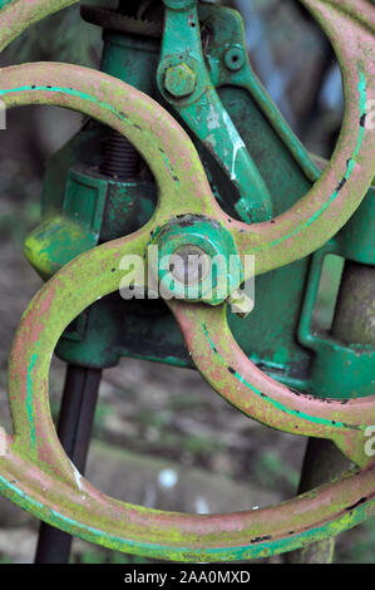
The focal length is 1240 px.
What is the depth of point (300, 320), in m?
1.210
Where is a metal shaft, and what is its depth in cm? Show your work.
Location: (73, 446)
Edges: (50, 561), (85, 370)
Apparent span = sqrt((85 - 50)^2 + (561 - 370)^2) = 194 px
Physical span: about 20.4 cm
Distance from the camera = focal length * physical span / apparent span = 1240 * 20.4 / 194 = 130.4 cm
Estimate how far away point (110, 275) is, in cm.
106.6
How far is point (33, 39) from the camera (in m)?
1.510
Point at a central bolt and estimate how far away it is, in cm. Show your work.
Location: (190, 265)
Edges: (176, 279), (203, 250)
Apparent span = sqrt((203 - 176)^2 + (279 - 250)^2) = 40 px
Physical span: about 3.4 cm
Distance from the camera = focal length * physical span / apparent span = 1240 * 3.4 / 40 = 105.4 cm
